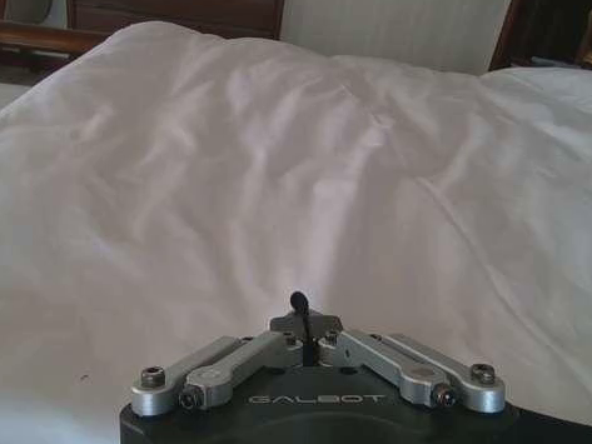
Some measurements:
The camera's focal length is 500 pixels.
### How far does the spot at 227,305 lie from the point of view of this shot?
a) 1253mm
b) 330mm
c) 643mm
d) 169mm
b) 330mm

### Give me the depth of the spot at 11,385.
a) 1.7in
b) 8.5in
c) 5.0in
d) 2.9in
b) 8.5in

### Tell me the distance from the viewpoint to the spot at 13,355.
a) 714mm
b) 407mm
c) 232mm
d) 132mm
c) 232mm

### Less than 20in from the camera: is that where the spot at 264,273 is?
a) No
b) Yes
b) Yes

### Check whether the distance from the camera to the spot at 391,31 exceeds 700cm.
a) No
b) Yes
a) No

